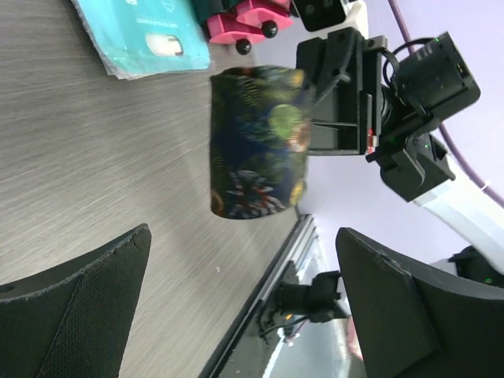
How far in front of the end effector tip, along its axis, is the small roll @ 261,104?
1.7 inches.

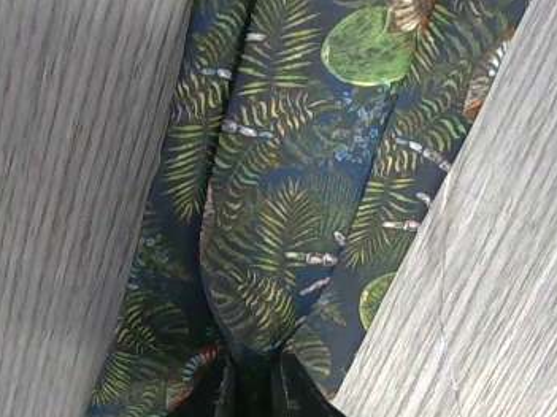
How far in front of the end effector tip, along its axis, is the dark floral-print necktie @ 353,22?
1.2 inches.

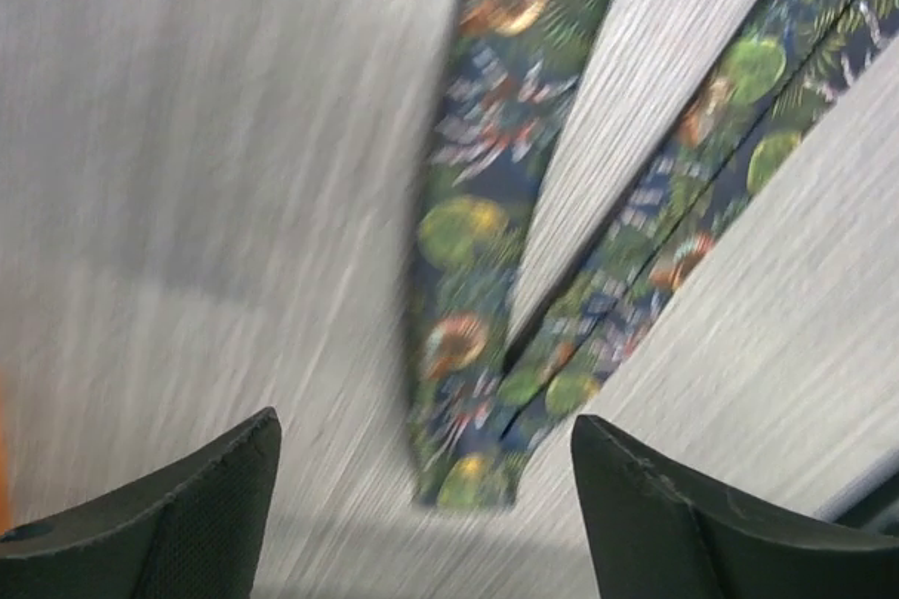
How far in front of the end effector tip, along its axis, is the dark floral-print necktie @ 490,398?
1.3 inches.

